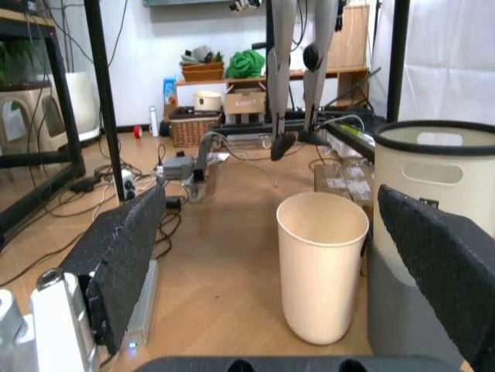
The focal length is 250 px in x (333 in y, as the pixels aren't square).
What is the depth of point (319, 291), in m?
0.578
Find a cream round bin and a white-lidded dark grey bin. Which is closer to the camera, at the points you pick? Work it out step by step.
Cream round bin: pixel (321, 265), depth: about 55.5 cm
White-lidded dark grey bin: pixel (402, 318), depth: about 49.4 cm
Compare the depths: 49.4 < 55.5
Closer to the camera: white-lidded dark grey bin
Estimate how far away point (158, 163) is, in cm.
174.9
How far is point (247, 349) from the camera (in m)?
0.655
